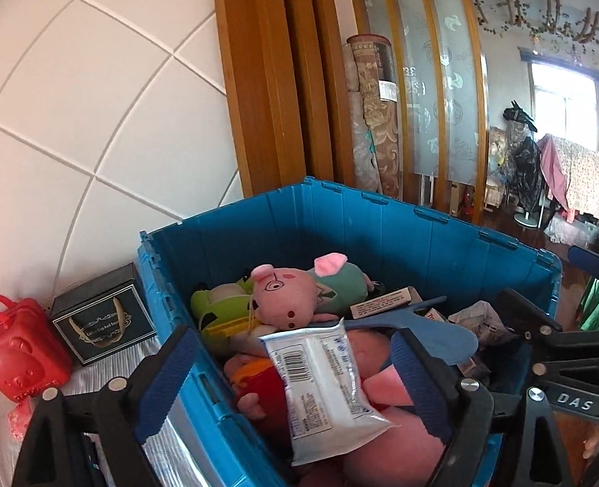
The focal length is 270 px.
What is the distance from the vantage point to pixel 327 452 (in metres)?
0.129

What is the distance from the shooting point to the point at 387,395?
17.4 cm

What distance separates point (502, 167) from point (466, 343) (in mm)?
3631

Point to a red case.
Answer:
(15, 357)

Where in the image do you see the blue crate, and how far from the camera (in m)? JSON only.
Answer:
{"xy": [423, 231], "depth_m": 0.397}

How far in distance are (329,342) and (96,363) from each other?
0.681 metres

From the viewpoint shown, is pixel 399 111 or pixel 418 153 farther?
pixel 418 153

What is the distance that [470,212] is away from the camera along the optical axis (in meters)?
2.775

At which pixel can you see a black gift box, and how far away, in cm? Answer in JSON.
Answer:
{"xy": [102, 323], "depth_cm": 50.0}

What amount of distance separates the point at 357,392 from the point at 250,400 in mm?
80

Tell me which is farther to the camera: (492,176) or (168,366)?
(492,176)

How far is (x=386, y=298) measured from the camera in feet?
1.111

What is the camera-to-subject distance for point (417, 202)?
146.4 centimetres

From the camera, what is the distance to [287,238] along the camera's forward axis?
0.632 m

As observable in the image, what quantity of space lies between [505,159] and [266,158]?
3.342 metres

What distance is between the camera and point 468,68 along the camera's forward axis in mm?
869

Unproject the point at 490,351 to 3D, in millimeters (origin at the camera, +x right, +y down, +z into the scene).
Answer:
(277, 150, 288)

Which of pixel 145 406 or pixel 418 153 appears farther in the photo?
pixel 418 153

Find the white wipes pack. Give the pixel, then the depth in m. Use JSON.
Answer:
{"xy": [323, 392], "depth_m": 0.162}

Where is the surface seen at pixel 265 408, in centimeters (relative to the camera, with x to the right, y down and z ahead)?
(-2.5, 12.6, 17.5)

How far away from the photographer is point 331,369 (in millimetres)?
177
